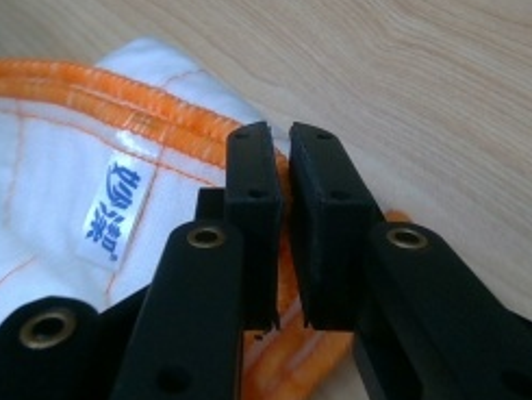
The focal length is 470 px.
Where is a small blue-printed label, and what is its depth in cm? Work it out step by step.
Position in the image: (109, 225)
Edge pixels: (95, 261), (134, 158)
Size in the image = sqrt((134 - 95)^2 + (261 - 158)^2) = 110 px
Actual size ≈ 3.2 cm
Depth = focal length * actual size / size in the image = 470 * 3.2 / 110 = 13.7 cm
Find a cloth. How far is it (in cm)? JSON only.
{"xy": [81, 148], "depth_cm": 13.7}
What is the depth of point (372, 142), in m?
0.168
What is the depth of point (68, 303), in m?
0.061
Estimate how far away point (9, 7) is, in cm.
25.3
